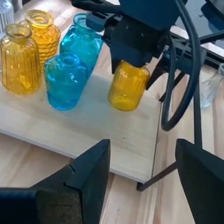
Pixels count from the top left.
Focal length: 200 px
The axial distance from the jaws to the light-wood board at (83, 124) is 24.0 centimetres.
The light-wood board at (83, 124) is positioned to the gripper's left.
